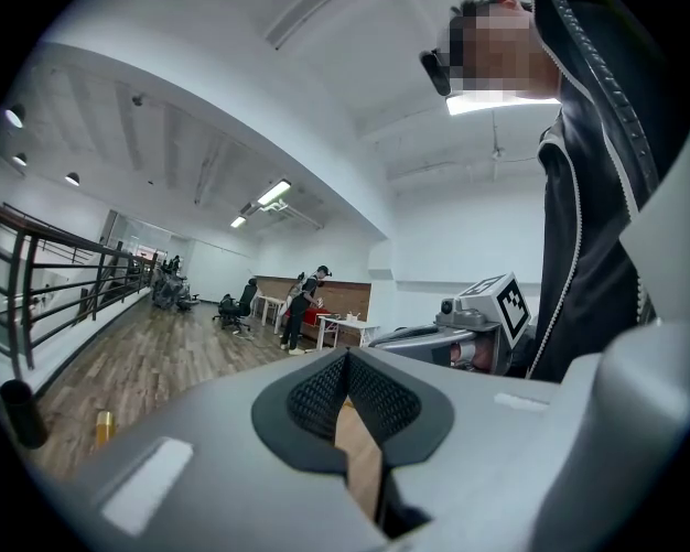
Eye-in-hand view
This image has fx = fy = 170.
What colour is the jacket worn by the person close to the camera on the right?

The jacket is black.

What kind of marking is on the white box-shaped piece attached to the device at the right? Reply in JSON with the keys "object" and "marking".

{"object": "white box-shaped piece", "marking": "black and white square fiducial marker"}

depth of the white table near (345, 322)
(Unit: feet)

8.1 feet.

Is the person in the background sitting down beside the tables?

No, the person in the background is standing beside the tables.

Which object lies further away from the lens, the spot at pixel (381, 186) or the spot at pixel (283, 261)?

The spot at pixel (283, 261).

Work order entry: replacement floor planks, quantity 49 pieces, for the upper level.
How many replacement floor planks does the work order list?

The work order lists 49 pieces.

